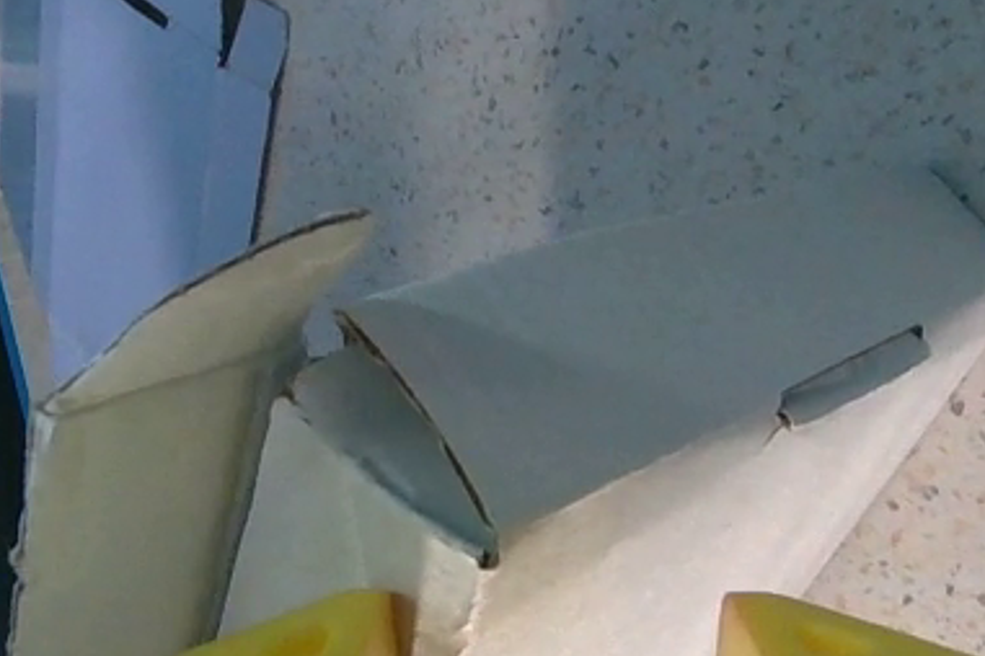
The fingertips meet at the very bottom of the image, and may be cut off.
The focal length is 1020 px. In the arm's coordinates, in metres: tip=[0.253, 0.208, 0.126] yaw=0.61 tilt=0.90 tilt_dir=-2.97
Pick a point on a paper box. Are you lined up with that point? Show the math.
Paper box: at (593, 432)
Spot straight below the gripper: (564, 649)
Gap right in the picture ≈ -0.002 m
Gap up in the picture ≈ 0.020 m
Picture right, in the arm's axes = (cos(yaw), sin(yaw)) = (cos(0.61), sin(0.61)) = (0.820, 0.573)
Picture up, in the arm's axes = (-sin(yaw), cos(yaw)) = (-0.573, 0.820)
Move = gap right × picture right + gap up × picture up = -0.002 × (0.820, 0.573) + 0.020 × (-0.573, 0.820) = (-0.013, 0.015) m
Goal = tip + move = (0.253, 0.208) + (-0.013, 0.015) = (0.240, 0.223) m
Distance to move = √((-0.013)² + 0.015²) = 0.01985 m
Lined up (within 0.02 m)? 0.01985 < 0.02, so yes
